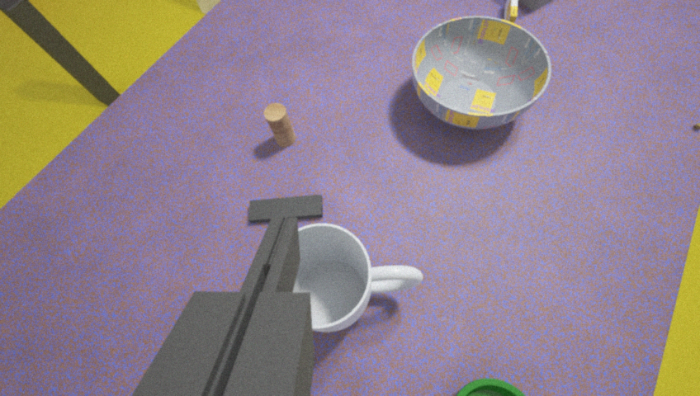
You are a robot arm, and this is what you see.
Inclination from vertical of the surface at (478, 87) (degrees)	90 degrees
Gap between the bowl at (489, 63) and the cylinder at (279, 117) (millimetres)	129 millimeters
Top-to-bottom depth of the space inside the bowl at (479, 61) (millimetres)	52 millimeters
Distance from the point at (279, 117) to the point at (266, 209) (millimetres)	91 millimeters
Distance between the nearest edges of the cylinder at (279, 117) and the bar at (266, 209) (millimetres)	65 millimeters
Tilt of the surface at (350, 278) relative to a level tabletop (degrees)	0 degrees
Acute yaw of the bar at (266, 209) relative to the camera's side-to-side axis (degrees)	3 degrees
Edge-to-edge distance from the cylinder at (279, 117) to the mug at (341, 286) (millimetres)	130 millimeters
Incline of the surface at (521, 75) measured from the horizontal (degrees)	53 degrees
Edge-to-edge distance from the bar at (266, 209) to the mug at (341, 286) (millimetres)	42 millimeters
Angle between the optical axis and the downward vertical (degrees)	26 degrees
